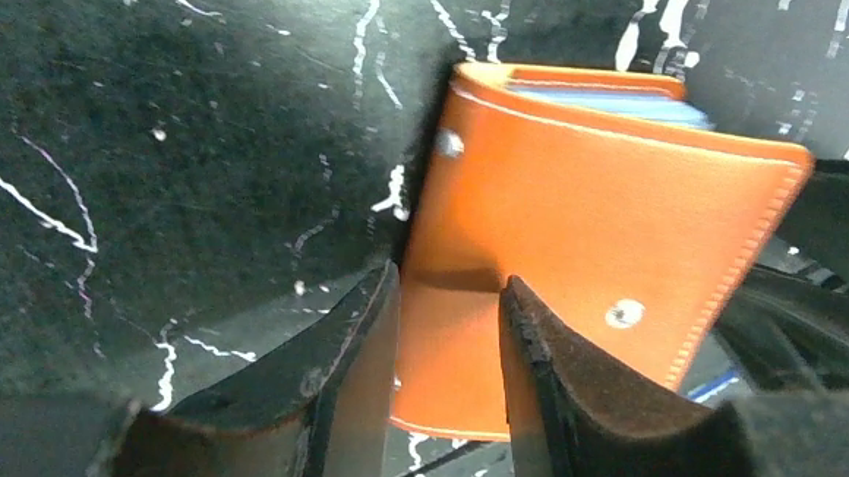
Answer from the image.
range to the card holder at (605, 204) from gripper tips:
1.6 inches
